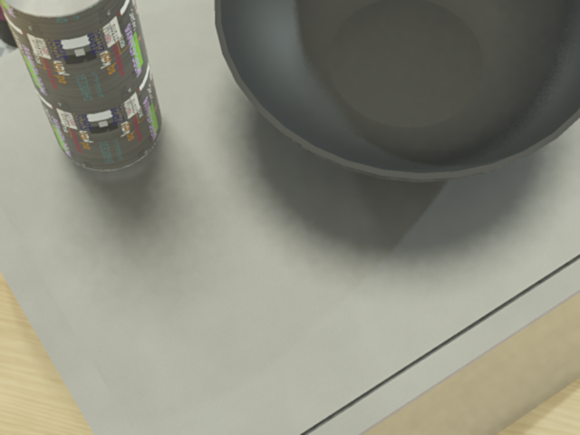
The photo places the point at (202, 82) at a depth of 54.7 cm.
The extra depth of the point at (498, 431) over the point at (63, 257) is 25.8 cm.
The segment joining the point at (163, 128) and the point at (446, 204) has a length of 14.6 cm.
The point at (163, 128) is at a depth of 53.6 cm.
